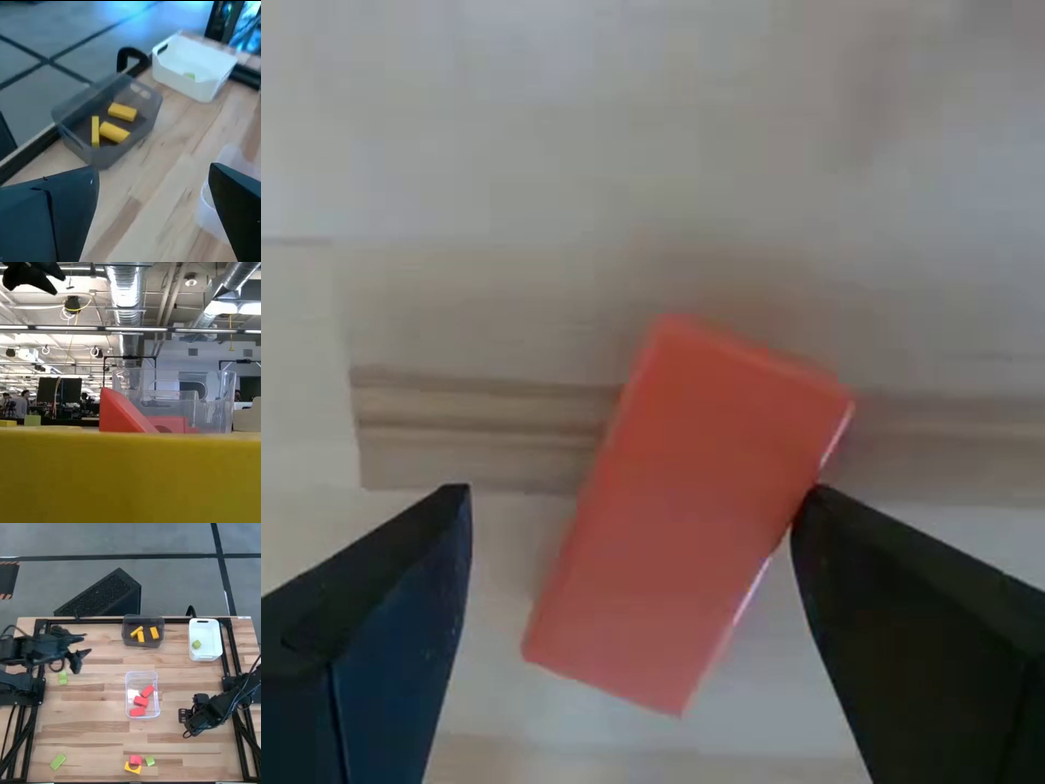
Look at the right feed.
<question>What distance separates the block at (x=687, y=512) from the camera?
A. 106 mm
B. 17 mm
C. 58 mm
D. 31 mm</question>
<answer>A</answer>
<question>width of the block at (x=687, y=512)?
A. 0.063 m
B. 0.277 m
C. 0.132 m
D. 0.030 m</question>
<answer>D</answer>
